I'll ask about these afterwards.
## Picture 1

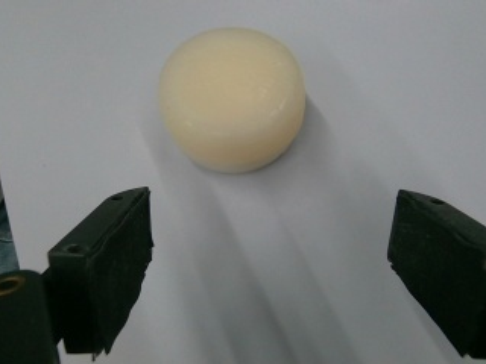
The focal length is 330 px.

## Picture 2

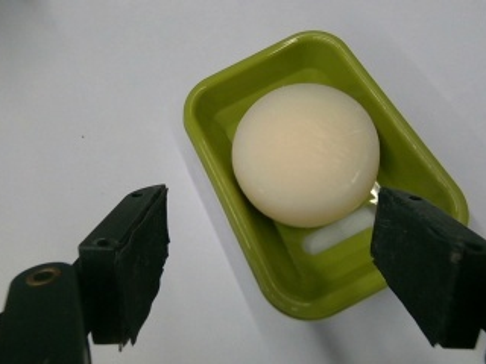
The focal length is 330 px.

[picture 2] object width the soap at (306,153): 6.6 centimeters
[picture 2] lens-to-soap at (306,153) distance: 14.4 centimeters
